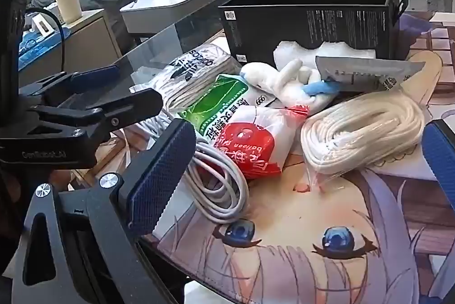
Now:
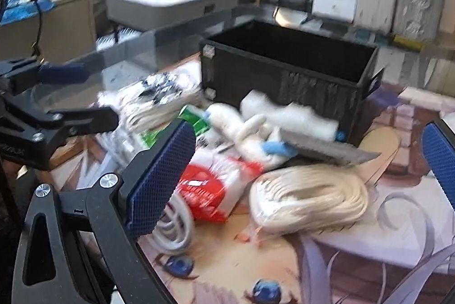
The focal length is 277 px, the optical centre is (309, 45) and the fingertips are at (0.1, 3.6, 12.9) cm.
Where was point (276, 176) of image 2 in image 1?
[324, 116]
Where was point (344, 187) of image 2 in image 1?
[396, 110]
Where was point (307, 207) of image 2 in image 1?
[362, 138]
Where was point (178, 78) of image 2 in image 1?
[206, 52]
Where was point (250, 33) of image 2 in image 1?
out of view
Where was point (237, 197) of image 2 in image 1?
[288, 146]
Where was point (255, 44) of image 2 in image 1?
out of view
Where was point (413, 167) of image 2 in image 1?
out of view
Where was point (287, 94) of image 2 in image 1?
[318, 34]
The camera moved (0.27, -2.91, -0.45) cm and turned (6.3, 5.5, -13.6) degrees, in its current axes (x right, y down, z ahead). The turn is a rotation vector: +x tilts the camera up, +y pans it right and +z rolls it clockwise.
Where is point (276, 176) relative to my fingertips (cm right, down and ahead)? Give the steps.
Same point in image 1: (324, 116)
Lens distortion: too large to triangulate
Estimated depth: about 18.9 cm
Right of the camera: about -2.5 cm
Down from the camera: about 9.8 cm
Offset = (right, down, depth) - fingertips = (-2.5, 9.8, 18.9) - (0.1, 3.6, 12.9) = (-2.6, 6.2, 6.0) cm
Would the fingertips close on that exact spot? no
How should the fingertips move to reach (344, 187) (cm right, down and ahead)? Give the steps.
Same point in image 1: (396, 110)
Lens distortion: too large to triangulate
Estimated depth: about 18.1 cm
Right of the camera: about 2.5 cm
Down from the camera: about 10.2 cm
Offset = (right, down, depth) - fingertips = (2.5, 10.2, 18.1) - (0.1, 3.6, 12.9) = (2.4, 6.6, 5.2) cm
Would the fingertips close on that exact spot? no
